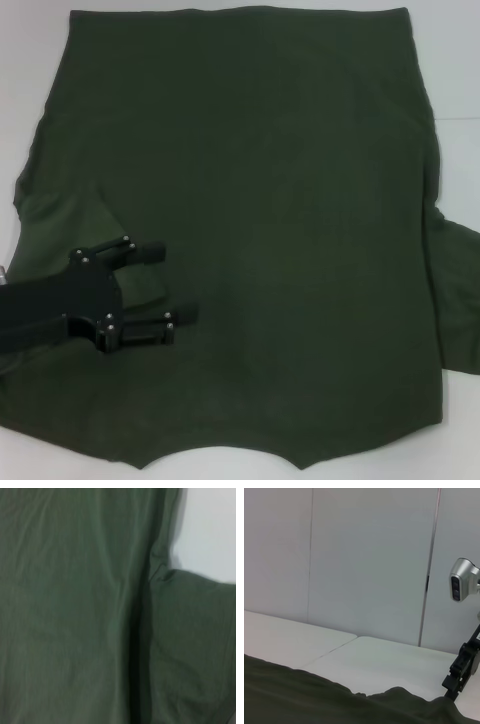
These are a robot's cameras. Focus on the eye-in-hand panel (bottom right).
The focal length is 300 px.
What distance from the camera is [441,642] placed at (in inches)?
30.49

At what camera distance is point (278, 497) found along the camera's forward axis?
0.920 meters

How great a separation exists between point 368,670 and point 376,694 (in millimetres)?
109

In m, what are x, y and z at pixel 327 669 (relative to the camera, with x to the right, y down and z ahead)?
(-0.070, 0.129, 0.610)

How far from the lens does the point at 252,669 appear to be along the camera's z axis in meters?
0.578

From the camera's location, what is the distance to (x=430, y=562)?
75.7 centimetres

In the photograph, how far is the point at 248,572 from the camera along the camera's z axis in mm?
1010

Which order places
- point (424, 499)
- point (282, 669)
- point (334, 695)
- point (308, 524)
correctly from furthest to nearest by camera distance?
point (308, 524), point (424, 499), point (282, 669), point (334, 695)

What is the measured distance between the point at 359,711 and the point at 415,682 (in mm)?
163

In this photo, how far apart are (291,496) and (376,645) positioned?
506 mm

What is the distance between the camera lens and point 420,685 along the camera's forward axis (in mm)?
563

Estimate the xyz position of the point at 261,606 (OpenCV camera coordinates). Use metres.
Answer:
(-0.336, 0.003, 1.012)

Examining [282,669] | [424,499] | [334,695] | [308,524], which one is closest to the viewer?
[334,695]

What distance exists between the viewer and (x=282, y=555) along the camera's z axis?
3.098 ft

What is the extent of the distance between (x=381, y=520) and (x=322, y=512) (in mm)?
184

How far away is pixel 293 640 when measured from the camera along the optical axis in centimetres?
77.1

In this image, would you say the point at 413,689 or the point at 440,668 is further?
the point at 440,668

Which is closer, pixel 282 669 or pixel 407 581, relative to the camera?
pixel 282 669

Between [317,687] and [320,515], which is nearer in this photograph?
[317,687]

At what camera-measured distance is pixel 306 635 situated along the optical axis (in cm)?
82.1

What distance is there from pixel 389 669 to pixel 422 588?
251 millimetres

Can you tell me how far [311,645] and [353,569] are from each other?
0.252 m

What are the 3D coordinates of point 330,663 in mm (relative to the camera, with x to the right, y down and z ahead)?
(-68, 122, 640)
